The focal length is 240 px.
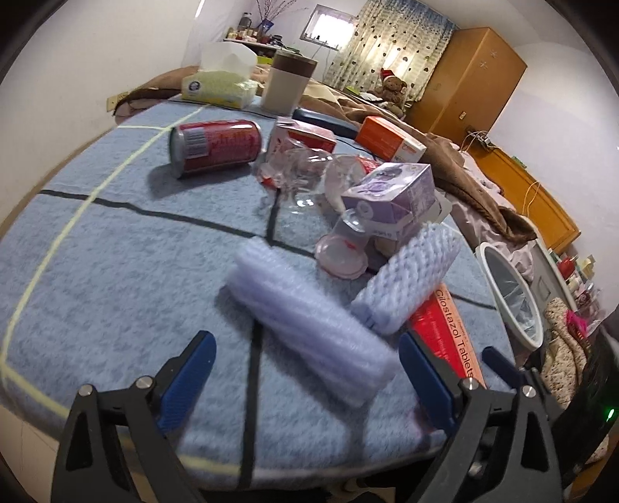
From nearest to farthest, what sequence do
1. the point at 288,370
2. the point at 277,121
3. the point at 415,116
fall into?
the point at 288,370 → the point at 277,121 → the point at 415,116

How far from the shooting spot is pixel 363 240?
0.627 feet

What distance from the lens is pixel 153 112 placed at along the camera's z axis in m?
0.26

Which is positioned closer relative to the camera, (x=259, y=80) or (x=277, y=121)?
(x=277, y=121)

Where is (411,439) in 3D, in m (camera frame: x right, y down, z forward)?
(0.066, 0.109, 0.110)

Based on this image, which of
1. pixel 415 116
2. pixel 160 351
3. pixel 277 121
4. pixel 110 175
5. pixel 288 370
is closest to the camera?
pixel 160 351

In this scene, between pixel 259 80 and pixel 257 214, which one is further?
pixel 259 80

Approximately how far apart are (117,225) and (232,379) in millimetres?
137

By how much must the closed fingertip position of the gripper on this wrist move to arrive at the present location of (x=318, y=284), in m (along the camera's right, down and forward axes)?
(0.009, -0.022, 0.040)

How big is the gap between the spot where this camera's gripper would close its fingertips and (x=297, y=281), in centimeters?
2.7

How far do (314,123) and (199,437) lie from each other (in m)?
0.47

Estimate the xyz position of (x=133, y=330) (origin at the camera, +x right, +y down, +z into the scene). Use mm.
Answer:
(-94, 34, 101)

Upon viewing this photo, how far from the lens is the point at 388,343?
0.16 meters

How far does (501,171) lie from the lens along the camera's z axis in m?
1.26

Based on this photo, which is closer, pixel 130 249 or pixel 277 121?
pixel 130 249

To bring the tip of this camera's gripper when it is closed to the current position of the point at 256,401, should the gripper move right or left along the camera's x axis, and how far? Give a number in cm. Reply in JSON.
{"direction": "left", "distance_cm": 2.5}

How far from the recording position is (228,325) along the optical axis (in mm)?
127

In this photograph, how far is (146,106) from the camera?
47.8cm

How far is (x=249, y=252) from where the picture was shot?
130mm

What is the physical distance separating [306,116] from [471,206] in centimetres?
70.5

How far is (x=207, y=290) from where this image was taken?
13.5cm

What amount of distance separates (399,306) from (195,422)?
0.436 ft

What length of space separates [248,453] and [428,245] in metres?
0.17

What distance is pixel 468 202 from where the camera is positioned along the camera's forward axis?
711 millimetres

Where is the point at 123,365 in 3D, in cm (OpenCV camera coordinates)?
(-9.3, 5.1, 8.8)

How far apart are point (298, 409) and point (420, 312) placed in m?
0.12

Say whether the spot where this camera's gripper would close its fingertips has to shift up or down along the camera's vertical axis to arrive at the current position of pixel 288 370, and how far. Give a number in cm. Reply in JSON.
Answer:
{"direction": "down", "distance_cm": 2.2}
